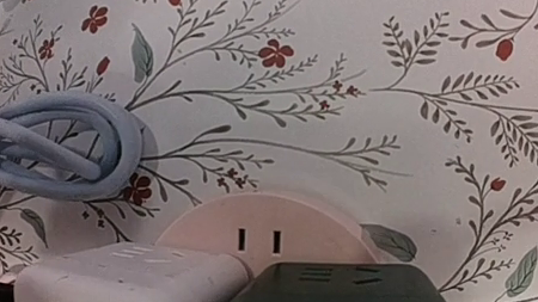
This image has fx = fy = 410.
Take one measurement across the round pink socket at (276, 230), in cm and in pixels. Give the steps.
Real size ≈ 8.1 cm
Endpoints: (158, 242), (356, 223)
Size in the image = √((356 − 158)² + (242 − 223)²) = 199 px
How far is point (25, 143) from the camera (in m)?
0.132
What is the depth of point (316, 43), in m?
0.171
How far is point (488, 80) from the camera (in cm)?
16.5
